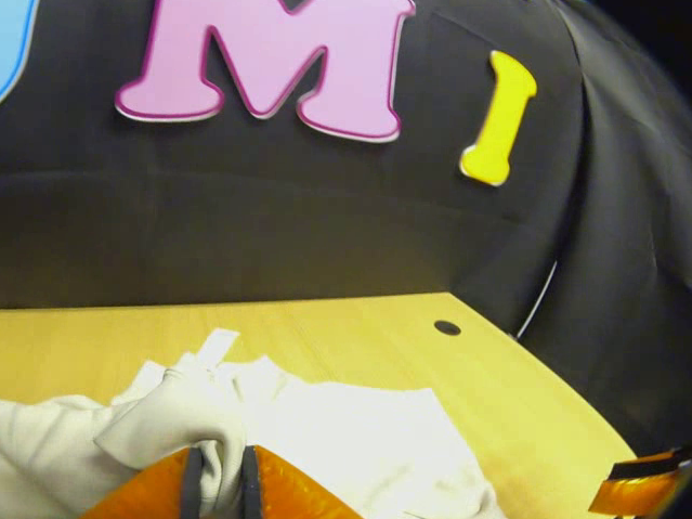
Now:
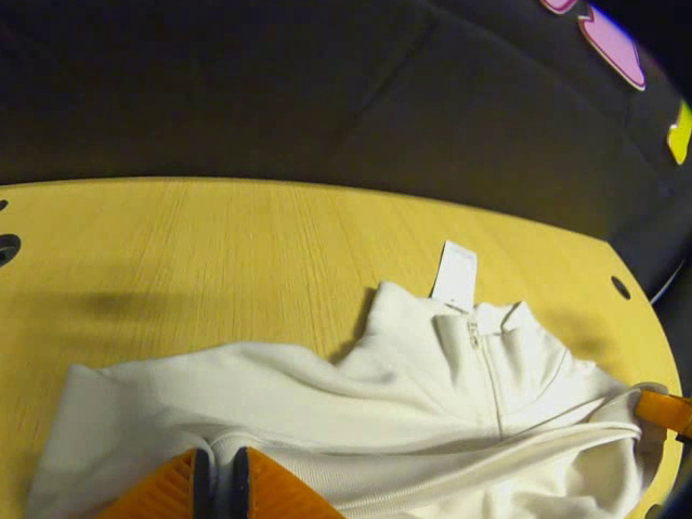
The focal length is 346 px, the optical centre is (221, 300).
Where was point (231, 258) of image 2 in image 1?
[67, 352]
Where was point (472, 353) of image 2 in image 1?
[204, 389]
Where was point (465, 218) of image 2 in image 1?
[241, 310]
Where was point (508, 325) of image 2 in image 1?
[249, 371]
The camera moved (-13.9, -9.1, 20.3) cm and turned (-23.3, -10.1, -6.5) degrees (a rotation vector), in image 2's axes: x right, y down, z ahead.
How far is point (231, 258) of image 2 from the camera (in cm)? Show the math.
In image 1: (67, 352)
Lens distortion: too large to triangulate
Estimated depth: about 26.9 cm
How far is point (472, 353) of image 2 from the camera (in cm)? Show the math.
In image 1: (204, 389)
Lens distortion: too large to triangulate
Estimated depth: about 20.6 cm
